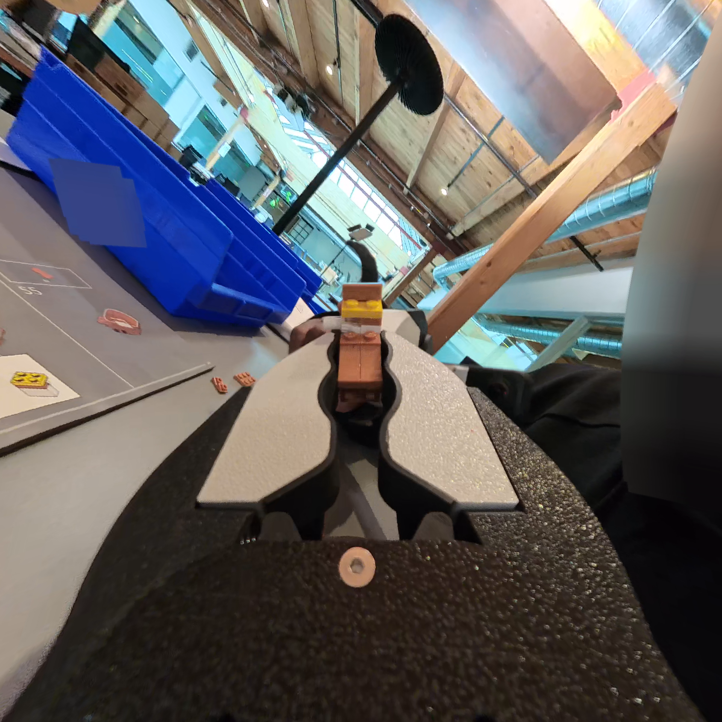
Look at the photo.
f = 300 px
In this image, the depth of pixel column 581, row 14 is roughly 1.6 meters.
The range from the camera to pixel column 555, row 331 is 3.8 meters.
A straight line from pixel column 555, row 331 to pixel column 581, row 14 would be 2.9 meters long.
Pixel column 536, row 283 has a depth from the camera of 4.0 meters.
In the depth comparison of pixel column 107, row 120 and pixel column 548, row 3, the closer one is pixel column 107, row 120.
